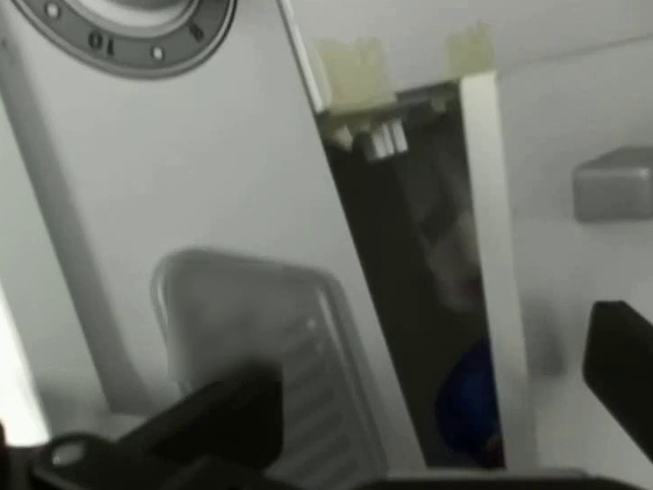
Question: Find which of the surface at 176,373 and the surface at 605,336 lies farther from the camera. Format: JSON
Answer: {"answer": "surface at 605,336"}

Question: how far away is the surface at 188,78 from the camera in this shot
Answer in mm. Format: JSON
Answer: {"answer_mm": 145}

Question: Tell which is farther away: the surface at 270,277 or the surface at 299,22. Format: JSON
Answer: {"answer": "surface at 299,22"}

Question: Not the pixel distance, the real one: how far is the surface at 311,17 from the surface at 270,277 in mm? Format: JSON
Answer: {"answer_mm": 75}

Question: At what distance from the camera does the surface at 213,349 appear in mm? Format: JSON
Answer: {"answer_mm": 132}

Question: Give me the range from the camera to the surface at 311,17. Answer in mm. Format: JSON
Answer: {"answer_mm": 176}

